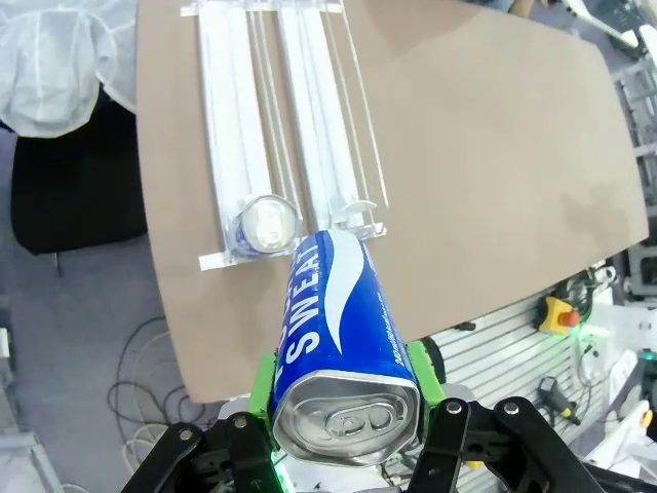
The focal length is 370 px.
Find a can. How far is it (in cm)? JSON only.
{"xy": [268, 223], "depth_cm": 31.5}
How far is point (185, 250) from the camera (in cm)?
41.9
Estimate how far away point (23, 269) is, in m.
1.037
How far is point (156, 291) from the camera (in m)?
1.217
